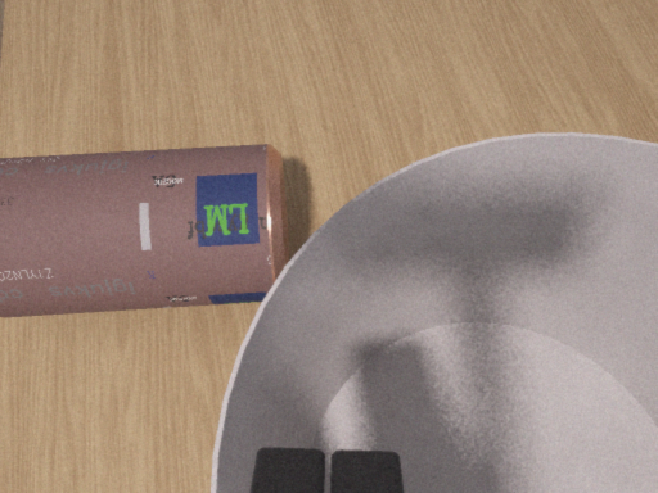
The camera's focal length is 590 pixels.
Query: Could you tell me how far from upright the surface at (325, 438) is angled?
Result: 90°
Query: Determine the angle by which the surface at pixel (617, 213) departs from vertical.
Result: 3°
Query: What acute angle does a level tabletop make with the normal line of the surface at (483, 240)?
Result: 6°
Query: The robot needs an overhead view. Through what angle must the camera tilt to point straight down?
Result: 27°
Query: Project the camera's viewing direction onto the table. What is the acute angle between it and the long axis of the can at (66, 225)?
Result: 86°
